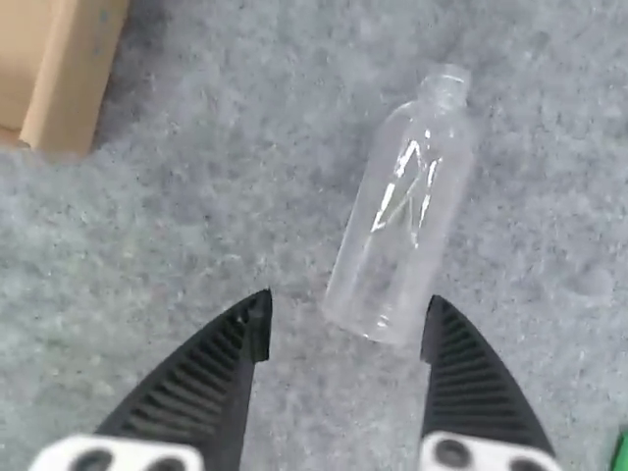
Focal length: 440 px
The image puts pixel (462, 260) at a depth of 222 mm.
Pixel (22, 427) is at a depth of 186 mm.
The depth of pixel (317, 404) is 214 mm.
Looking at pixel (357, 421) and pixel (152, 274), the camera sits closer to pixel (152, 274).
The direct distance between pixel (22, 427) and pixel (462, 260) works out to 212 mm.
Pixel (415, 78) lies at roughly 207 mm from the camera.
